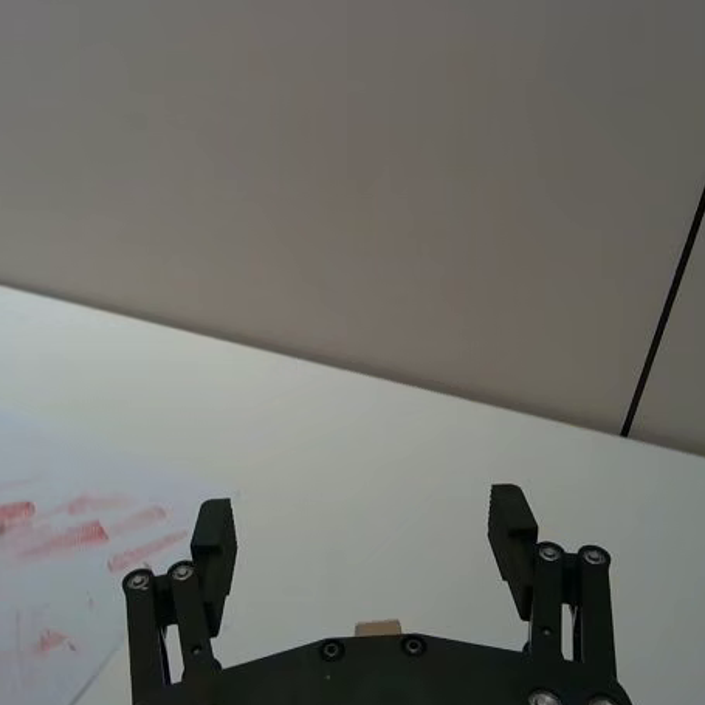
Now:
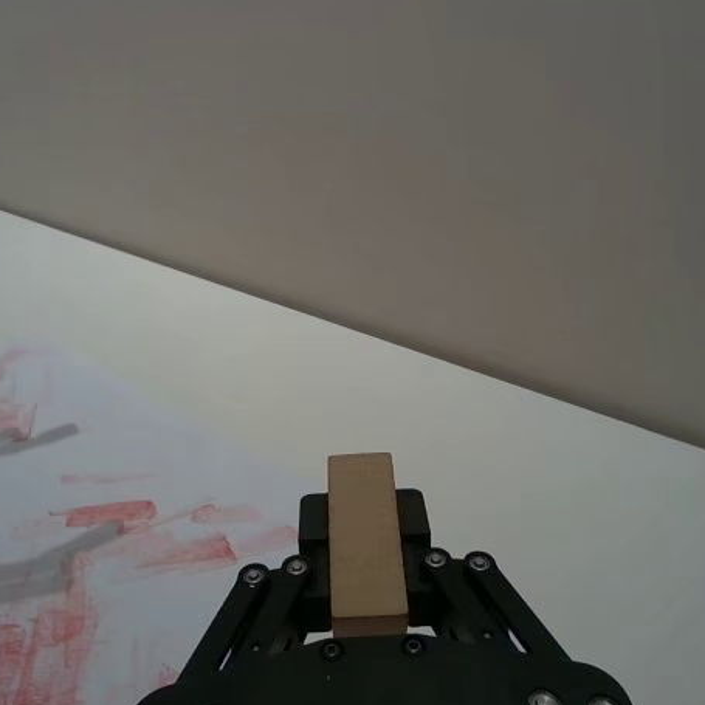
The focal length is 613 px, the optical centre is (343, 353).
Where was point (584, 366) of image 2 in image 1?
[409, 347]
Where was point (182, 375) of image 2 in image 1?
[56, 392]
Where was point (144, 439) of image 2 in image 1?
[22, 450]
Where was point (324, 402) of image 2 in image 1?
[189, 401]
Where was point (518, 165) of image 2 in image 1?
[329, 183]
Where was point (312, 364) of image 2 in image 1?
[178, 370]
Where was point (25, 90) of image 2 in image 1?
out of view
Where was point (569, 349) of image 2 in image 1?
[394, 334]
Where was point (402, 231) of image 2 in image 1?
[245, 246]
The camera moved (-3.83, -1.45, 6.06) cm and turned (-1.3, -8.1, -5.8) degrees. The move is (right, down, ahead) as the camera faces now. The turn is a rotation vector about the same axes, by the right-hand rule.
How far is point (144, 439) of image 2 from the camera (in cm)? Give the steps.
In image 1: (22, 450)
Lens distortion: small
Corrected for the turn = (22, 450) rotated by (1.3, 8.1, 5.8) degrees = (119, 404)
Parallax in y = 404 - 439 = -35 px
Pixels from centre = 404 - 353 = 51 px
Depth = (focal length * move down - pixels from centre * move ahead) / parallax = (613 * (-1.45) - 51 * 6.06) / (-35) = (-888.85 - 309.06) / (-35) = -1197.91 / (-35) = 34.2 cm
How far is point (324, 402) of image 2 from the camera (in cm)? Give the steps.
In image 1: (189, 401)
Lens distortion: small
Corrected for the turn = (189, 401) rotated by (1.3, 8.1, 5.8) degrees = (275, 375)
Parallax in x = 275 - 324 = -49 px
Pixels from centre = 275 - 343 = -68 px
Depth = (focal length * move right - pixels from centre * move ahead) / parallax = (613 * (-3.83) - (-68) * 6.06) / (-49) = (-2347.79 - (-412.08)) / (-49) = -1935.71 / (-49) = 39.5 cm
